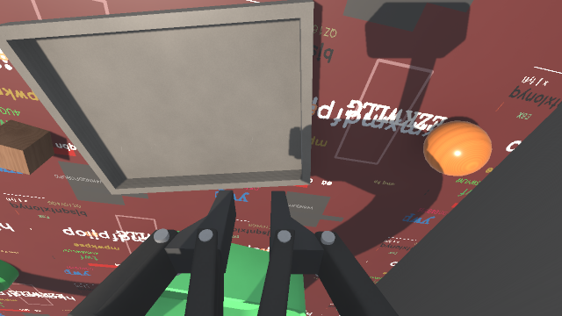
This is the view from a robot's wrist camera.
The depth at the tray near 178,93 is 0.174 meters.
The depth at the ball near 457,148 is 0.166 meters.
The depth at the surface at 154,9 is 0.143 meters.
